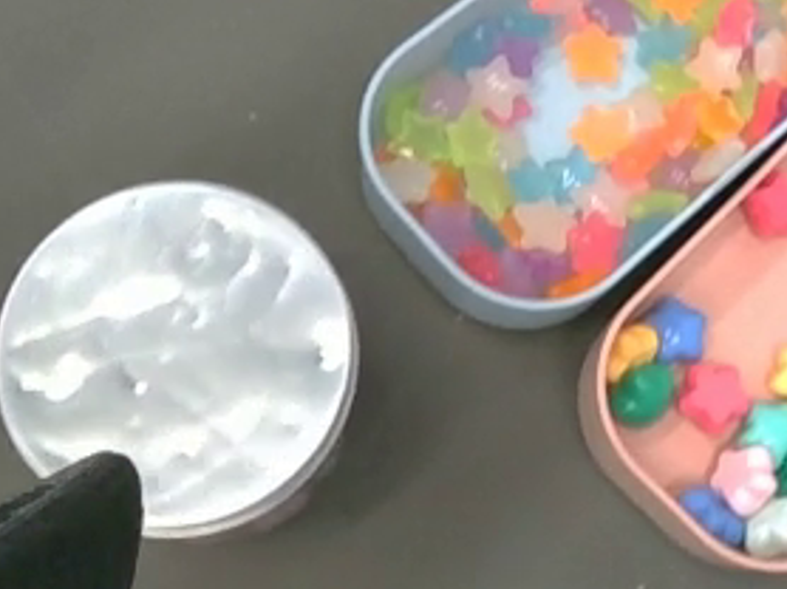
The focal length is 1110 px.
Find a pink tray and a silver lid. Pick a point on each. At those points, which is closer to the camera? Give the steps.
Pink tray: at (771, 293), depth ≈ 39.2 cm
Silver lid: at (174, 335), depth ≈ 26.5 cm
Comparison: 26.5 < 39.2
Closer to the camera: silver lid
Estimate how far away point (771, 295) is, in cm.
39.2
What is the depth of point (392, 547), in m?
0.361
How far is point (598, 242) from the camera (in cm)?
37.2
